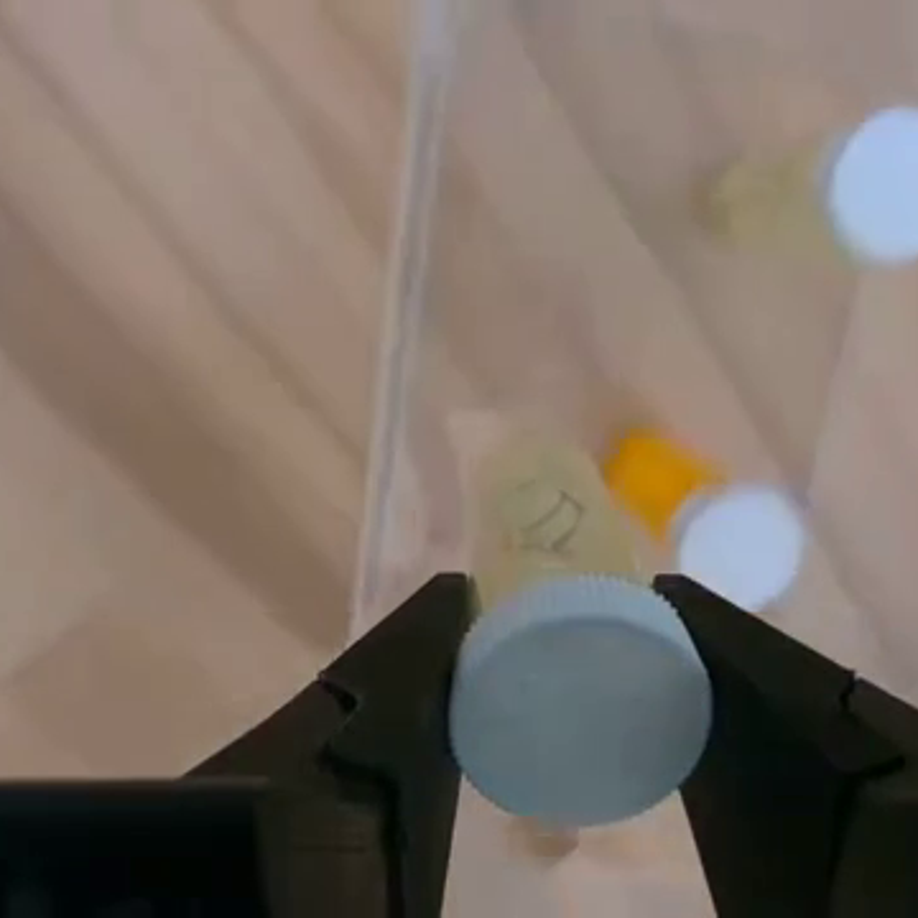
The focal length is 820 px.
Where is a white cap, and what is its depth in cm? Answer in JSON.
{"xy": [580, 684], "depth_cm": 8.2}
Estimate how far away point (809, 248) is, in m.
0.214
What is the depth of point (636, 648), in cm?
8.1
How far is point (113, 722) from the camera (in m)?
0.224
